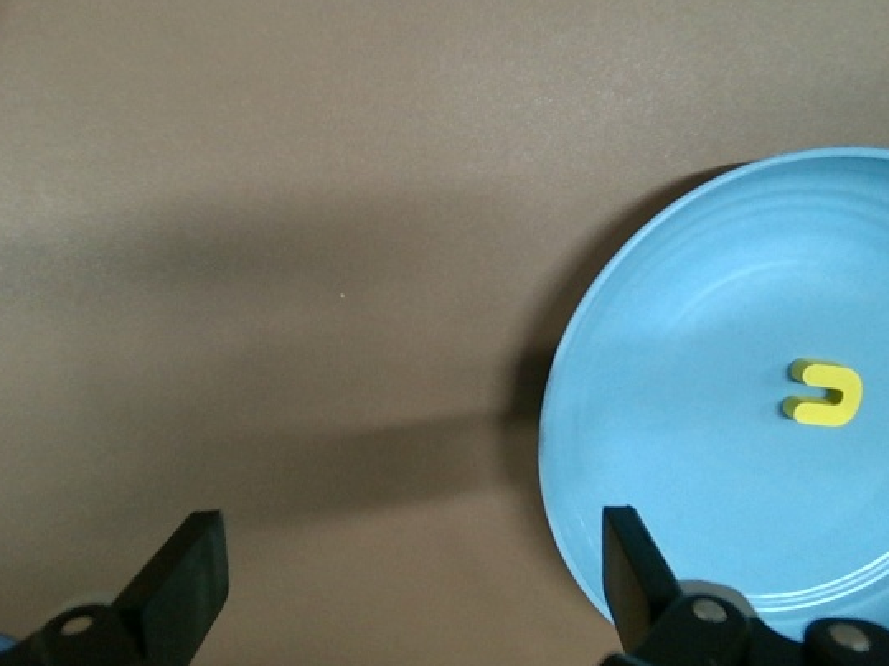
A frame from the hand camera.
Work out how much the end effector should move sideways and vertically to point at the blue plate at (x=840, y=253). The move is 15.0 cm right and 6.3 cm up.
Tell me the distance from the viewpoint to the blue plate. Its depth is about 23.0 cm.
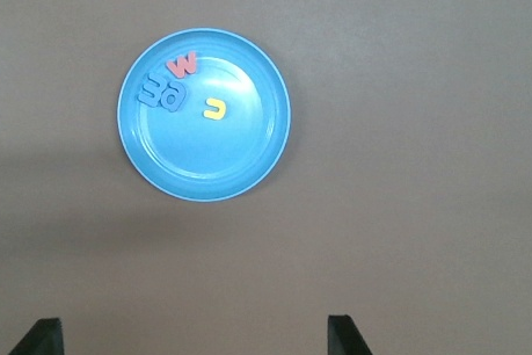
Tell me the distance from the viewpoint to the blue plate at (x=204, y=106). Its depth is about 53.0 cm.
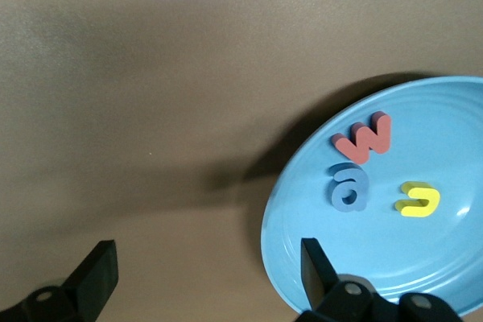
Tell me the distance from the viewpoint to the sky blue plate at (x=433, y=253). Its depth is about 23.2 cm.
